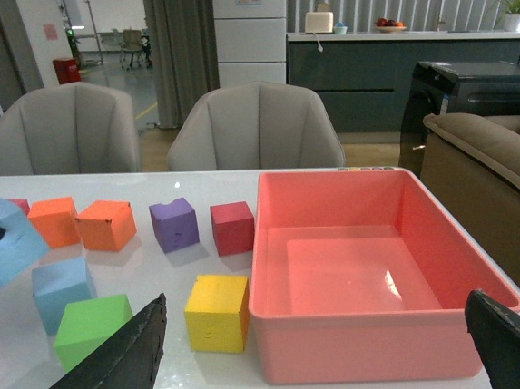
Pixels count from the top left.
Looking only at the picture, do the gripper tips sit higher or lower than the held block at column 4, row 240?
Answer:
lower
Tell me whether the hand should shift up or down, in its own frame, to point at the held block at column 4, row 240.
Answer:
down
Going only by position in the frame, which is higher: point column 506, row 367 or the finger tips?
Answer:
the finger tips
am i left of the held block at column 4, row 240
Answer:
no
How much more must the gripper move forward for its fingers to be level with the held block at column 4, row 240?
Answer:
0.224 m
